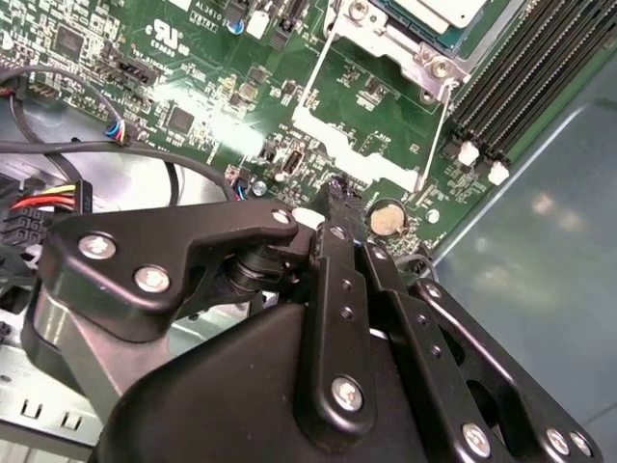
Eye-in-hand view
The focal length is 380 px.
Of the spot at pixel (264, 335) and the spot at pixel (47, 147), nearest the camera position is the spot at pixel (264, 335).
Of the spot at pixel (334, 250) and the spot at pixel (327, 363), nearest the camera position is the spot at pixel (327, 363).
Of the spot at pixel (510, 387) and the spot at pixel (254, 124), nearest the camera position is the spot at pixel (510, 387).
distance from the spot at pixel (264, 335) to the spot at pixel (47, 147) is roughly 0.166 m
